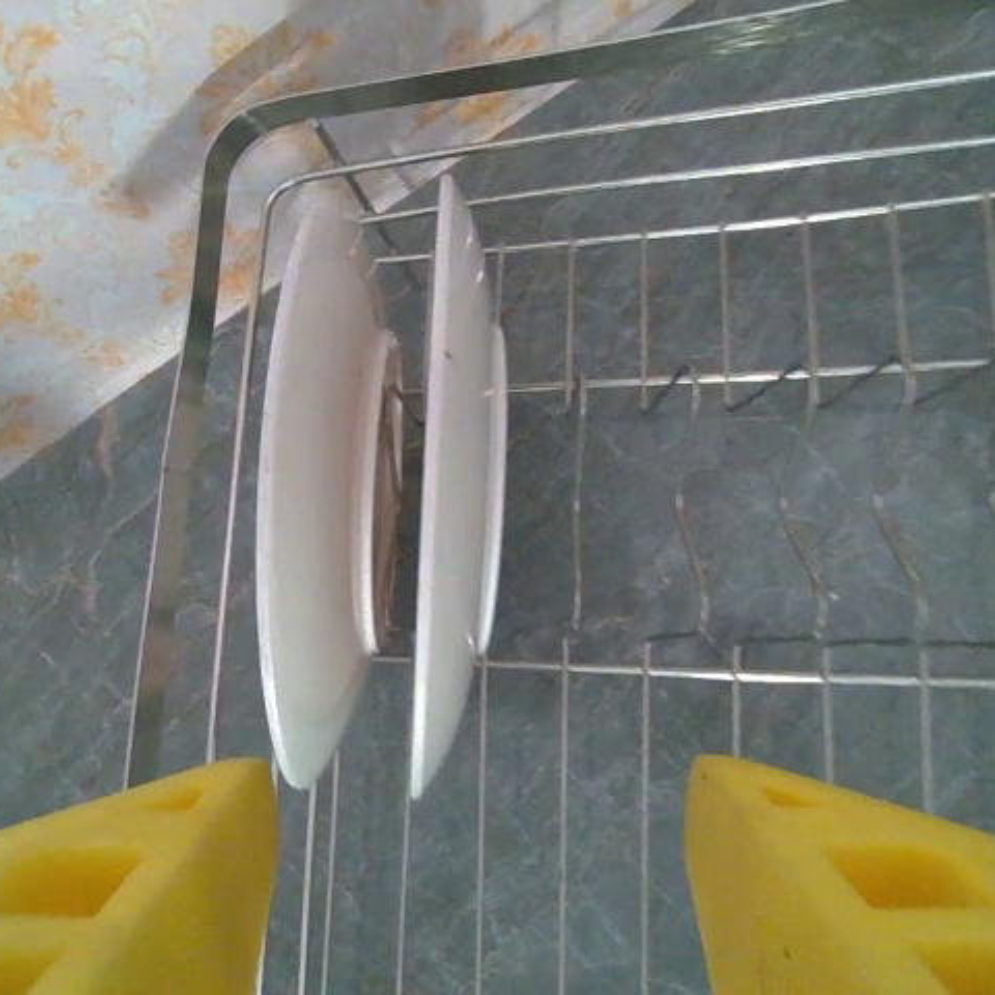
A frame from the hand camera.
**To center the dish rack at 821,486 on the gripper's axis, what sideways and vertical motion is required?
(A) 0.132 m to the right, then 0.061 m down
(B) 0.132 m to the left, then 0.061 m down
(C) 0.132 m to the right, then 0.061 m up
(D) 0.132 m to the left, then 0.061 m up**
A

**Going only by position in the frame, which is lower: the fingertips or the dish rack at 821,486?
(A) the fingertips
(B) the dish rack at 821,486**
A

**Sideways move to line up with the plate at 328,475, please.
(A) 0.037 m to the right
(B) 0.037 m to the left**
B

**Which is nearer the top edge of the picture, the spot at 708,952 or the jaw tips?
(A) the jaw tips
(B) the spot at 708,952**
A

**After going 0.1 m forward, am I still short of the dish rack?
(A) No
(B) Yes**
B

